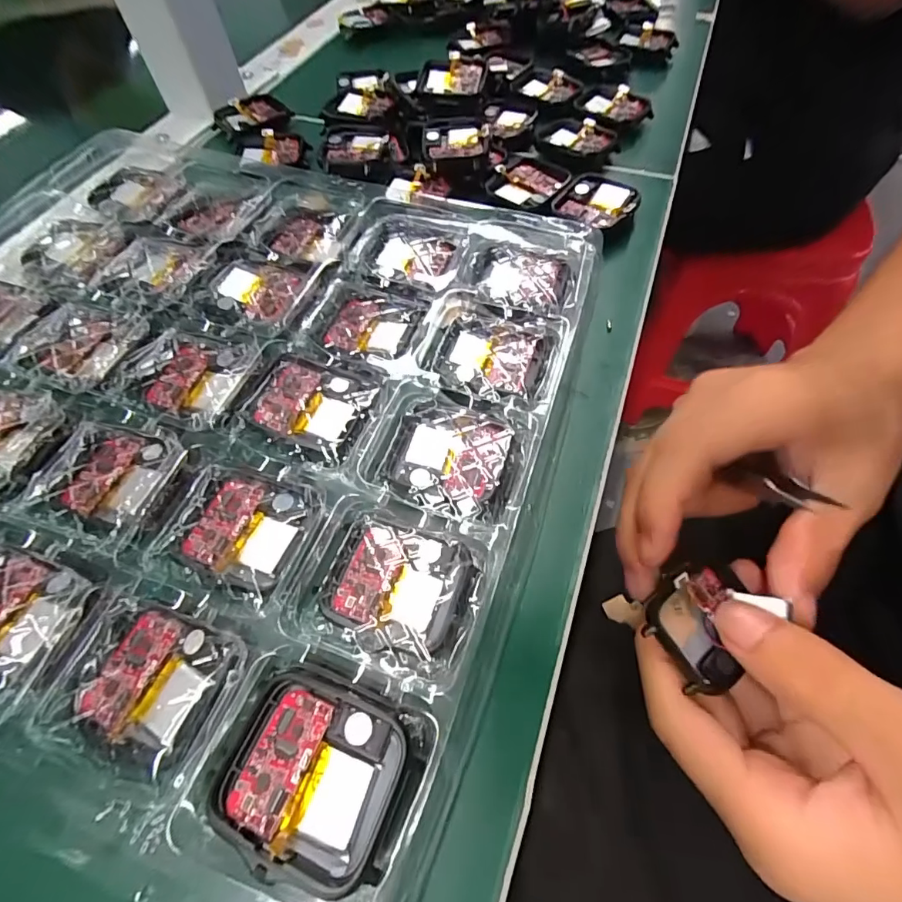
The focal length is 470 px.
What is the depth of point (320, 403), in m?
0.176
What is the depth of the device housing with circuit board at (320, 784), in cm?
12.0
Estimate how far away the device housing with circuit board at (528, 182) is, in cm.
25.7
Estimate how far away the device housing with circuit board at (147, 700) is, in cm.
13.7
